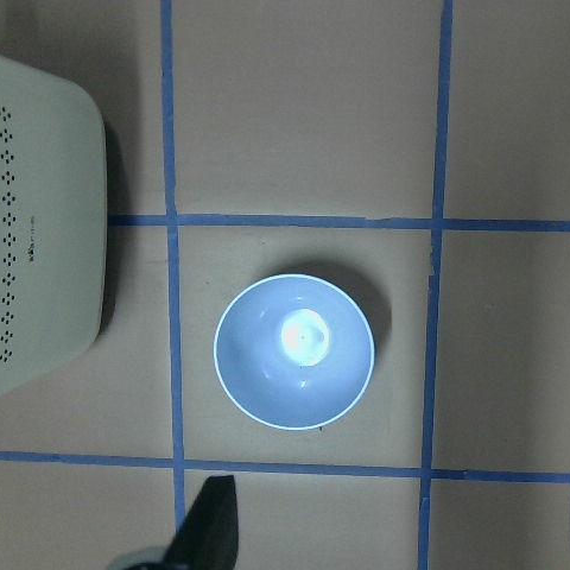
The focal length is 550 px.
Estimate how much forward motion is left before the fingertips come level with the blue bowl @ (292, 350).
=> The approach depth from the fingertips to the blue bowl is about 32.8 centimeters.
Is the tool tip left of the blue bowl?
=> no
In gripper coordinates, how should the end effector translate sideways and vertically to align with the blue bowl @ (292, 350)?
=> Aligning the claw with the blue bowl @ (292, 350) in the end effector's frame takes 7.3 centimeters to the left and 3.7 centimeters down.
